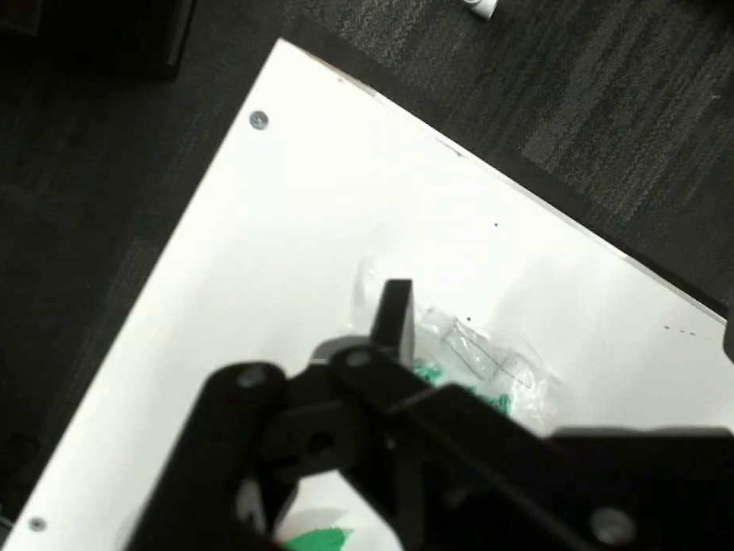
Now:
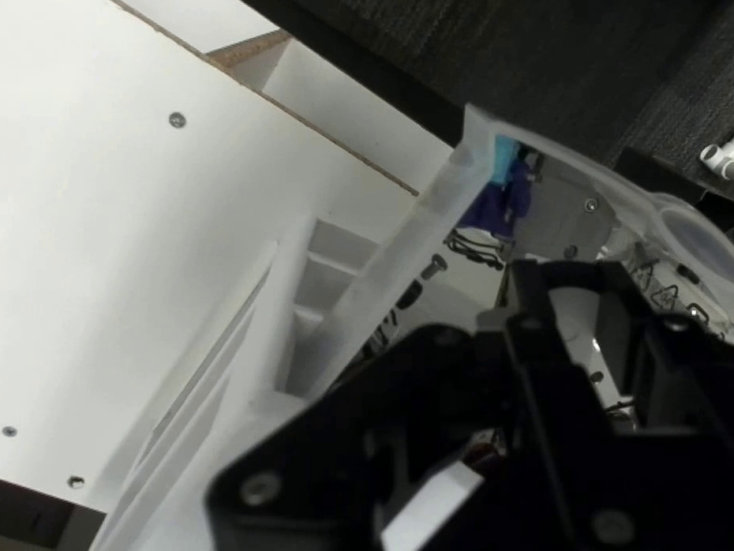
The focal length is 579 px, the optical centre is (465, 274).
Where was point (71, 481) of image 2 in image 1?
out of view
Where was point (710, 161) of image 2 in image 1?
out of view
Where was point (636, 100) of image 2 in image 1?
out of view
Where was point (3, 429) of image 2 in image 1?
out of view
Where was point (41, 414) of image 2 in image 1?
out of view
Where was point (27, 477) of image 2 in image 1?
out of view
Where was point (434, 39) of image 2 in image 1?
[643, 206]
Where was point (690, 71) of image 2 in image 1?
out of view
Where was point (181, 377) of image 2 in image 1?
out of view
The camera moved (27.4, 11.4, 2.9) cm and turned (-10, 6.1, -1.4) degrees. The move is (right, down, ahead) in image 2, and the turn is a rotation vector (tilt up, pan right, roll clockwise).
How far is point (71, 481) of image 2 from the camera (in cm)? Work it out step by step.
In image 1: out of view, so can't triangulate
Estimated depth ≈ 36.8 cm
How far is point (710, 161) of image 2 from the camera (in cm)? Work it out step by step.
In image 1: out of view, so can't triangulate
Estimated depth ≈ 117.8 cm
